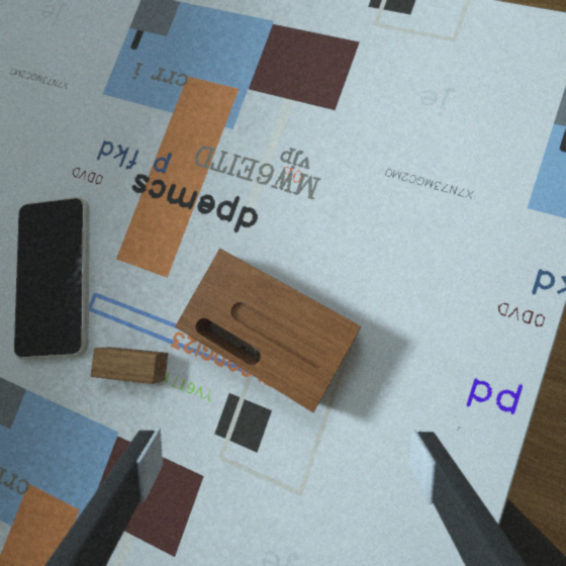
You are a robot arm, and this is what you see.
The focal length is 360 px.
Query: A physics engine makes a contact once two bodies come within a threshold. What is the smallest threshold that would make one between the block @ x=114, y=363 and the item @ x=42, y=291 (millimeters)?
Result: 20 mm
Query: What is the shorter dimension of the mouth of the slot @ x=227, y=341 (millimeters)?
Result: 13 mm
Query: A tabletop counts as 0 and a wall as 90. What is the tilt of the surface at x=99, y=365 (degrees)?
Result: 0 degrees
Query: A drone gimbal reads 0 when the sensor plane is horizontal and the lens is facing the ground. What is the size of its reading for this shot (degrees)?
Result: 11 degrees
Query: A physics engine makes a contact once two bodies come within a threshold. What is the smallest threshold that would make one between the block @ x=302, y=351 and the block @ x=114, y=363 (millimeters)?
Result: 30 mm
